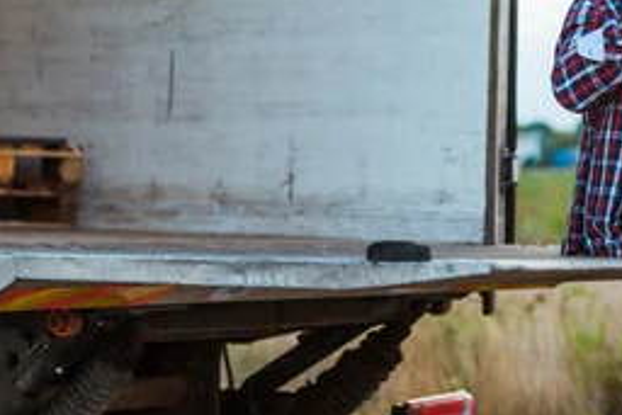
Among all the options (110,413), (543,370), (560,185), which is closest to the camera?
(110,413)

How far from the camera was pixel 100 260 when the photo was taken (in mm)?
4182

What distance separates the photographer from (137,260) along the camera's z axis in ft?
13.8

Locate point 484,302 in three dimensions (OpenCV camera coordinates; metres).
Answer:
(0.58, 0.32, 6.15)

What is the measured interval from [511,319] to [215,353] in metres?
5.21

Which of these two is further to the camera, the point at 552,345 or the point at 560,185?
the point at 560,185

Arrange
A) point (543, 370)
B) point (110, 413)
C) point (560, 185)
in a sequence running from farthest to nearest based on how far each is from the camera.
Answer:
1. point (560, 185)
2. point (543, 370)
3. point (110, 413)

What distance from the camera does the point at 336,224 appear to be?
6.46 metres

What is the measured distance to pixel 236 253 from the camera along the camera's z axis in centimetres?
507

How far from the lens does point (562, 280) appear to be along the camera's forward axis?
183 inches

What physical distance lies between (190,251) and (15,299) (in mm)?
1006

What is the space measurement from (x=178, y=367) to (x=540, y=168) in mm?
19054

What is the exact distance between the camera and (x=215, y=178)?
22.8 feet

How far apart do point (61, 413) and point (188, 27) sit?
2350mm

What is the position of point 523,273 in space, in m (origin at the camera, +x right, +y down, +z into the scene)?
(0.49, 0.15, 4.23)

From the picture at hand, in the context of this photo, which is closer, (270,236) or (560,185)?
(270,236)

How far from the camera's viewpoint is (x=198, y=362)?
6.02 meters

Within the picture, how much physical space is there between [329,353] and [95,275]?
210 centimetres

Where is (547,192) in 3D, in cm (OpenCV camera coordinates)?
(289, -18, 2250)

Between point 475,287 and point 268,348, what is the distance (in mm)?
6311

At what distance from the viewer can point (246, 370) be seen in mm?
9833

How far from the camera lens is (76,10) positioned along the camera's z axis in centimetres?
746

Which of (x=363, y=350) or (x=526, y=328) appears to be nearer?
(x=363, y=350)
